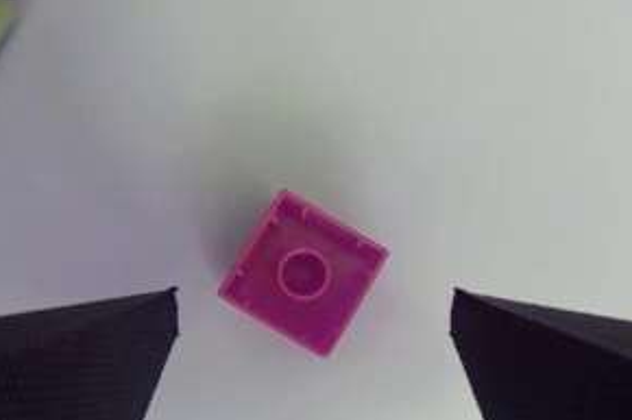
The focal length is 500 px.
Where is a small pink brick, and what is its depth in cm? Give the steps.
Position in the image: (304, 273)
Endpoints: (250, 241), (359, 306)
Span in pixels = √((359 - 250)² + (306 - 241)²) = 127 px
True span ≈ 3.1 cm
Distance = focal length × true span / span in pixels = 500 × 3.1 / 127 = 12.2 cm
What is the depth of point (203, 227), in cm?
14.2
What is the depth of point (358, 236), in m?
0.121
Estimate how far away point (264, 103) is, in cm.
15.1
